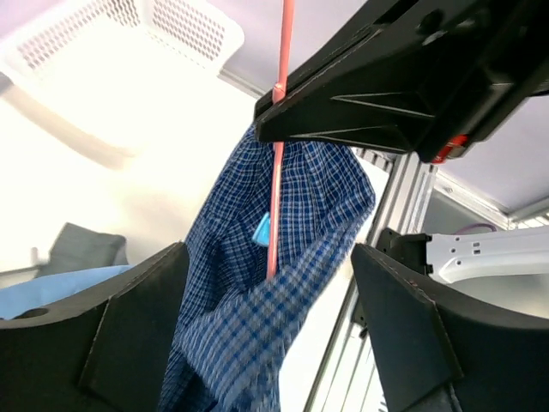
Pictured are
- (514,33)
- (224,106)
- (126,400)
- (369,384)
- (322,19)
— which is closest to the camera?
(126,400)

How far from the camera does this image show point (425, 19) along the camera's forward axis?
0.121m

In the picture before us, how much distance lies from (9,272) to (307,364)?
46.0cm

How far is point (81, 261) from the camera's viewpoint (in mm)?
502

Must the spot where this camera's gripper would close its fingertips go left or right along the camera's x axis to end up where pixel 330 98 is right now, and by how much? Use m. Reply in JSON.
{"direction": "right", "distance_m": 0.026}

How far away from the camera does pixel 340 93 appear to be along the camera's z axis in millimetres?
145

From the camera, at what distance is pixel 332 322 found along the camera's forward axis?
56.8 cm

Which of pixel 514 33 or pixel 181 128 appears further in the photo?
pixel 181 128

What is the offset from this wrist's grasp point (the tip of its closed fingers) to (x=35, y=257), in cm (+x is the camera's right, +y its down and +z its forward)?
(-34.2, 5.1, 32.4)

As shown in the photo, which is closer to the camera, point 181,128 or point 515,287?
point 181,128

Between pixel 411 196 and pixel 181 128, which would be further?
pixel 411 196

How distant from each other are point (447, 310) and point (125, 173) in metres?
0.591

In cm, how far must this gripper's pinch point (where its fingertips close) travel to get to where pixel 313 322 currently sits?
45.0

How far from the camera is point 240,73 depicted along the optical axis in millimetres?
753

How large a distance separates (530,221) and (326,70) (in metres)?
0.809

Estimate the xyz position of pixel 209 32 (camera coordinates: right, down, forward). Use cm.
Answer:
(-13.1, -35.1, 65.9)

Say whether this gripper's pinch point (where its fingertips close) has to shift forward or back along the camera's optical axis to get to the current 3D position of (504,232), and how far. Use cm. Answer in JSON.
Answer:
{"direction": "forward", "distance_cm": 27.8}

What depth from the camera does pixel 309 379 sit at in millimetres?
522

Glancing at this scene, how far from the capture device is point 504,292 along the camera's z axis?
2.222 feet

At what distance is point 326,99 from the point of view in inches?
5.75

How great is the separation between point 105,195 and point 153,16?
1.319 ft

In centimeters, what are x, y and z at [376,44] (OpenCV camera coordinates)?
(3.9, -6.4, 13.0)

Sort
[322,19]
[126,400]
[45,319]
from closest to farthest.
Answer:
[45,319] < [126,400] < [322,19]

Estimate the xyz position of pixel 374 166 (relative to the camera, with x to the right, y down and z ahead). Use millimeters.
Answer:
(212, -91, 720)

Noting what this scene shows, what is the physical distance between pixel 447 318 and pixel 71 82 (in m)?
0.728

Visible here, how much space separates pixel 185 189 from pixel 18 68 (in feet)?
1.036

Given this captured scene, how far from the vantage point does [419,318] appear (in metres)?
0.085
